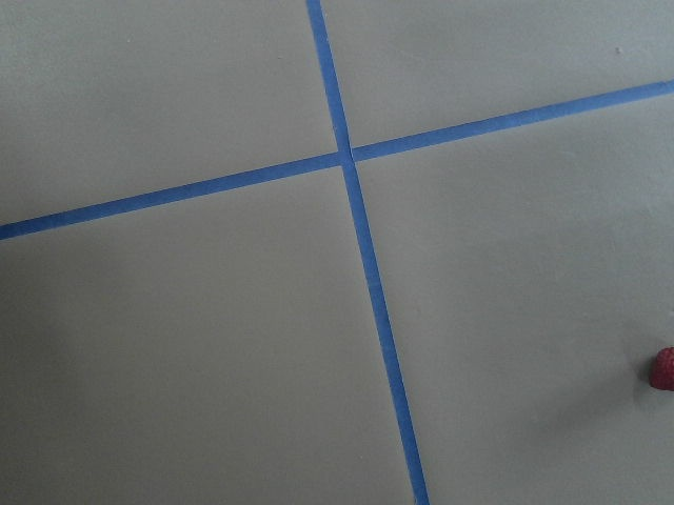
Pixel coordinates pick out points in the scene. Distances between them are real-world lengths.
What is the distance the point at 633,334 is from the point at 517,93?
0.192 metres

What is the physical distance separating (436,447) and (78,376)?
26.2 cm

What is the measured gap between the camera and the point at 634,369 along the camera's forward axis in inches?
13.85

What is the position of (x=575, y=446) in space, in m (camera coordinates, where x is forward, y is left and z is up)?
(0.352, -0.171, -0.138)

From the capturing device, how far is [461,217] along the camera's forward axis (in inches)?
13.76

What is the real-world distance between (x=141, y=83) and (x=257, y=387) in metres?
0.232

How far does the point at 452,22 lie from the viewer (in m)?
0.348

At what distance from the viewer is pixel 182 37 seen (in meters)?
0.347

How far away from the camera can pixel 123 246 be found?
34.9 centimetres

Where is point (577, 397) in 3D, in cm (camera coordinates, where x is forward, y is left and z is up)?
(35.2, -17.3, -10.2)

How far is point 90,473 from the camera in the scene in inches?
13.83

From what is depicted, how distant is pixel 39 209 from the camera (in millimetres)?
348

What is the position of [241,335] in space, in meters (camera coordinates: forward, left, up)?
(0.350, 0.069, -0.057)

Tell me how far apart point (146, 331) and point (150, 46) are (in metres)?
0.203

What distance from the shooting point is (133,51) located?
34.7 centimetres

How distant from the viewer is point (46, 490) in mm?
351

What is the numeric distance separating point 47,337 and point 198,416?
0.122 meters

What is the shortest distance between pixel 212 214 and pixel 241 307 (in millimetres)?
70
